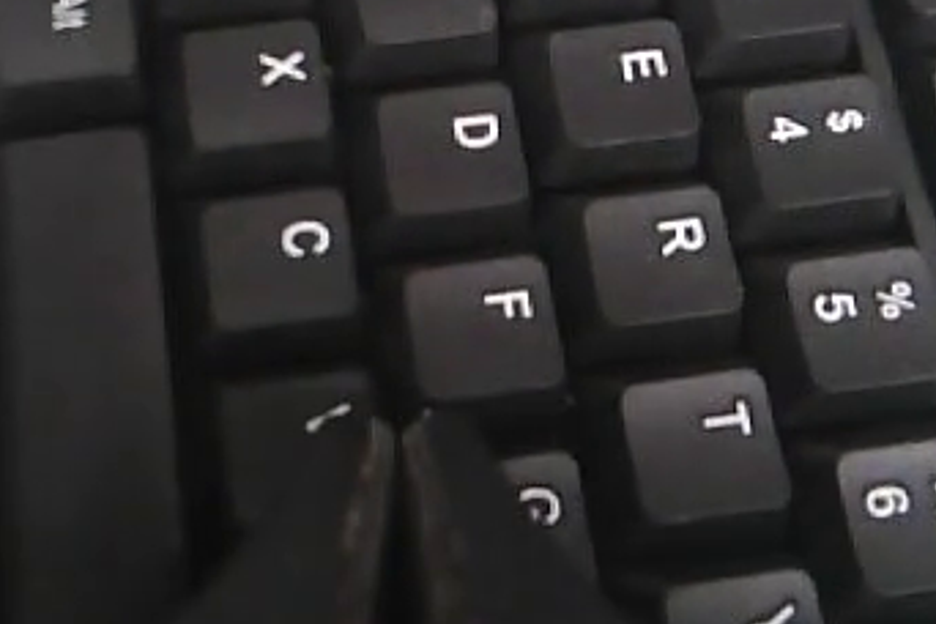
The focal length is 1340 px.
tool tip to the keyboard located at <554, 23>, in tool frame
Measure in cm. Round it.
2 to the right, 4 up and 4 forward
